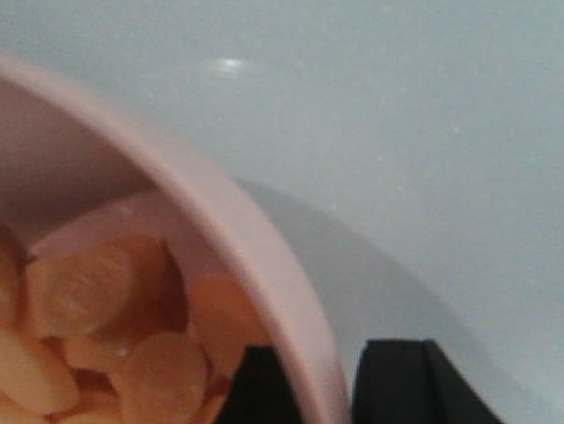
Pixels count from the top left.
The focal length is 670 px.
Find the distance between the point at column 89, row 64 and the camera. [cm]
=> 15.7 cm.
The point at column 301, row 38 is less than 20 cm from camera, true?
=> Yes.
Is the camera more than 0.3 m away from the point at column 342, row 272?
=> No.
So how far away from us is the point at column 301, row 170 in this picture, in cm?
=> 14.8 cm.
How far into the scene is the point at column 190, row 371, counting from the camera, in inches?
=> 5.5 in.
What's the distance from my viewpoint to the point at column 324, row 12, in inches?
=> 5.6 in.
